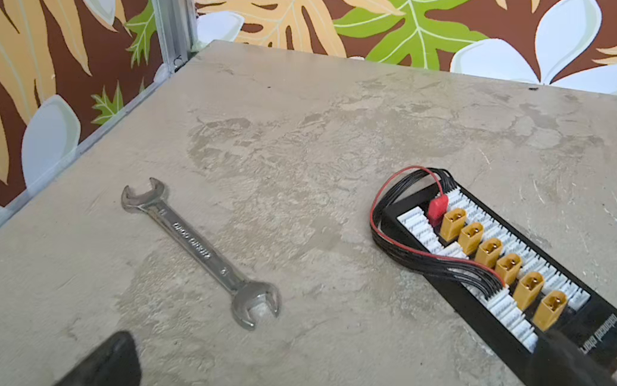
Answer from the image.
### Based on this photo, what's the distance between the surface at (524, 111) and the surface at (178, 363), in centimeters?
37.9 cm

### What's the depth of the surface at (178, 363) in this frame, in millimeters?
224 mm

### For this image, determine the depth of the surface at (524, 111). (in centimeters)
40.2 cm

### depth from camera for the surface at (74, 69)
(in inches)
15.4 in

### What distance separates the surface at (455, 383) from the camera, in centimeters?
21.4 cm

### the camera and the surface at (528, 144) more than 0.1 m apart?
yep

